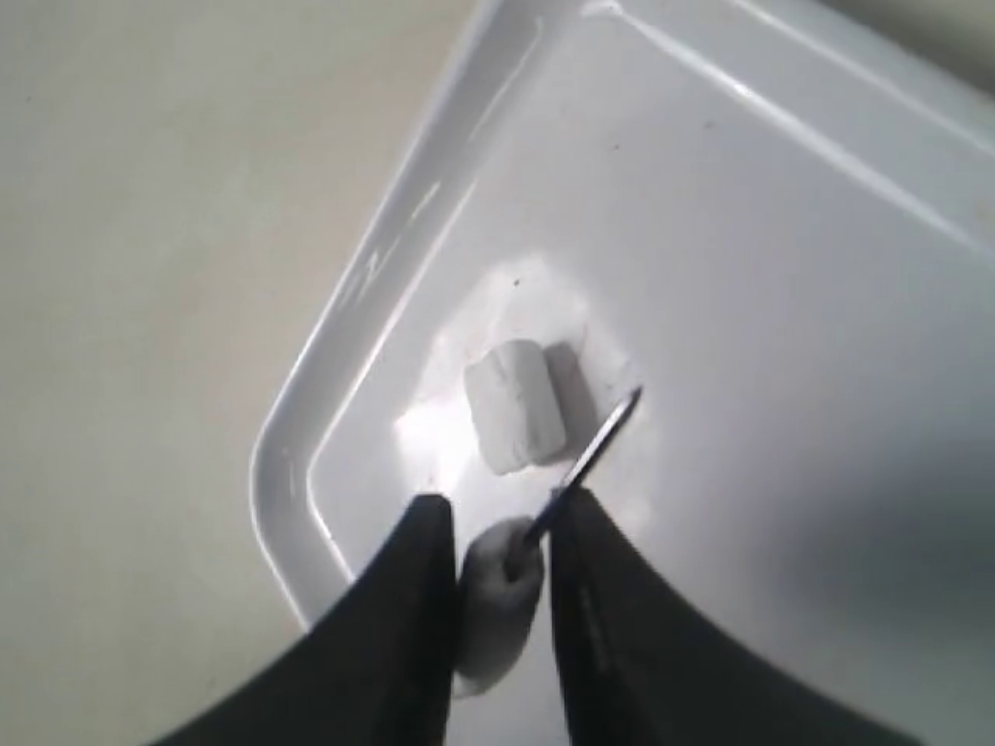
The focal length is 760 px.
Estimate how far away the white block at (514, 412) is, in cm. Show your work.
True size ≈ 2.7 cm
Endpoints: (496, 346), (529, 463)
Size in pixels = sqrt((529 - 496)^2 + (463 - 346)^2) = 122 px
Distance = focal length * true size / size in pixels = 760 * 2.7 / 122 = 16.8 cm
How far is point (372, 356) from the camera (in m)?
0.221
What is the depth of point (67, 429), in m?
0.354
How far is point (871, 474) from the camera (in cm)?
13.7
